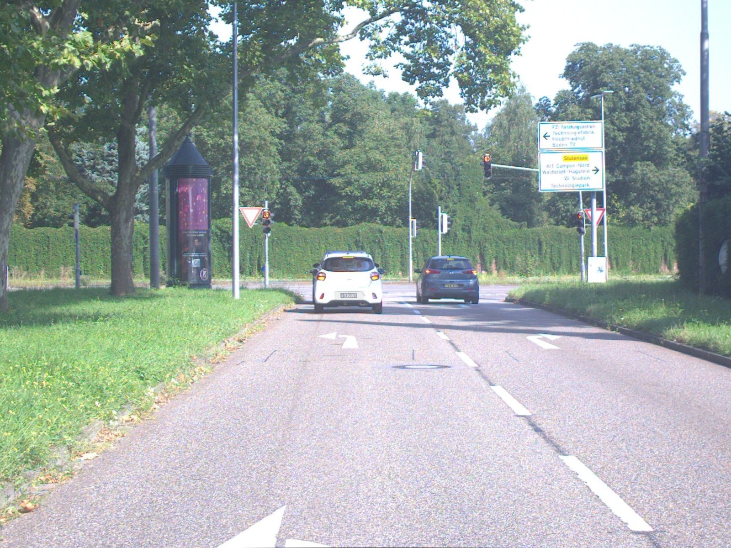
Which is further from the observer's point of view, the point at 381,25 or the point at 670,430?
the point at 381,25

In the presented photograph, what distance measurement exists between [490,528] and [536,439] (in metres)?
4.20

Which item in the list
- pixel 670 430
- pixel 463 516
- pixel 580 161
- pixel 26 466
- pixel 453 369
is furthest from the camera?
pixel 580 161

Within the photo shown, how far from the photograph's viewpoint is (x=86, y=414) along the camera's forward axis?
1216 centimetres

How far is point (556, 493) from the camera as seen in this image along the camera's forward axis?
9.64 metres

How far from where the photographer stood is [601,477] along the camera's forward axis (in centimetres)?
1041

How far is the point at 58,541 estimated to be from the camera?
7941mm

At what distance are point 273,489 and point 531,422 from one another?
4.56m

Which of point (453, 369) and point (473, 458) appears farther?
point (453, 369)

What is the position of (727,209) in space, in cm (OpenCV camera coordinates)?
(945, -166, 4080)

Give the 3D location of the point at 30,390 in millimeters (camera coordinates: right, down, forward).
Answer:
(-2689, 925, 12564)

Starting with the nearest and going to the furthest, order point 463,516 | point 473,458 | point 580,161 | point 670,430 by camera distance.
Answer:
point 463,516, point 473,458, point 670,430, point 580,161

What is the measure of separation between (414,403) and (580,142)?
127 feet

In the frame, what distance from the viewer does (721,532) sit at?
27.5 feet

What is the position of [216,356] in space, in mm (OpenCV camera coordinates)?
(-1974, 1091, 20706)

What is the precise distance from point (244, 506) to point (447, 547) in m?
1.61

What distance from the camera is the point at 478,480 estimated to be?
33.5 ft

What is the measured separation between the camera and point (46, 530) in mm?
8240

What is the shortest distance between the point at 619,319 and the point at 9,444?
78.3 ft

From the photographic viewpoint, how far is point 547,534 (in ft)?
27.0

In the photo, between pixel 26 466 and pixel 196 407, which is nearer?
pixel 26 466

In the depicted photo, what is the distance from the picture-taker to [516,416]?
46.6ft

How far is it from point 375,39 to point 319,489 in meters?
35.4
